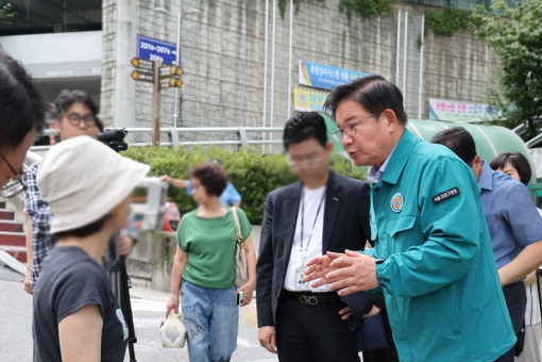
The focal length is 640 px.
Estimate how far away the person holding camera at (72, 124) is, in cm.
91.5
